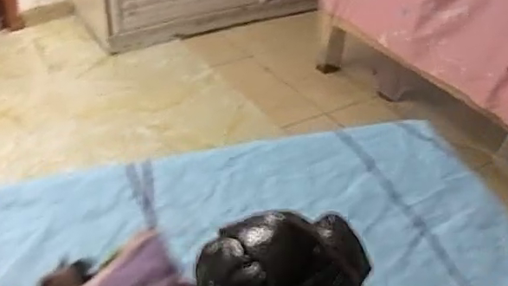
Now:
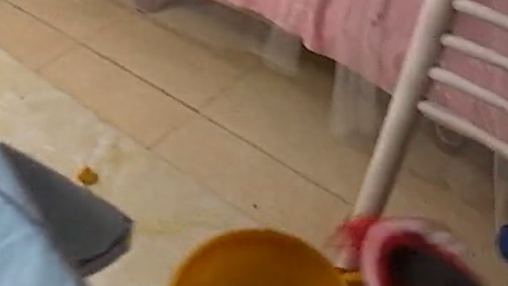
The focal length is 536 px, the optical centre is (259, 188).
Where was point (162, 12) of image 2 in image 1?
[402, 102]
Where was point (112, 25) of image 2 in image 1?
[356, 104]
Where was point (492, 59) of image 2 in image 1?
out of view
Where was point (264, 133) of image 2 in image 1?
hidden
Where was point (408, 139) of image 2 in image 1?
out of view
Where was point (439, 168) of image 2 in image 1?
out of view
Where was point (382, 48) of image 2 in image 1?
out of view
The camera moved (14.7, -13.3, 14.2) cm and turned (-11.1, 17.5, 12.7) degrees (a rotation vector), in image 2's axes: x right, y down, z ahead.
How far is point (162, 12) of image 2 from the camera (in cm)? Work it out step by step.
Match in image 1: (402, 102)
Lens distortion: too large to triangulate
Estimated depth ~ 169.8 cm
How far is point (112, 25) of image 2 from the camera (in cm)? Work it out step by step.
Match in image 1: (356, 104)
Lens distortion: too large to triangulate
Estimated depth ~ 165.7 cm
